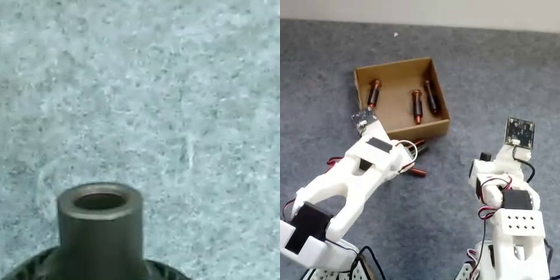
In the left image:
Need depth of the upright sleeve at (100, 231) from the camera. Give it in cm. -> About 10.1 centimeters
The spot at (245, 12) is how far from the camera (cm)? -> About 18.9 centimeters
How far is the spot at (41, 184) from me, looking through this camera (cm)? -> About 18.1 centimeters
what depth is the spot at (250, 210) at
Give it in cm. -> About 17.2 centimeters
